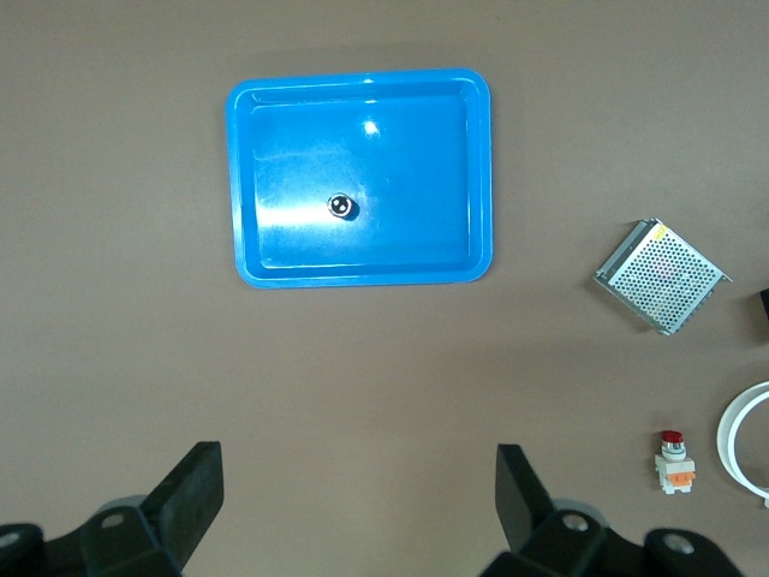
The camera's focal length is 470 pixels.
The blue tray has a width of 13.1in.
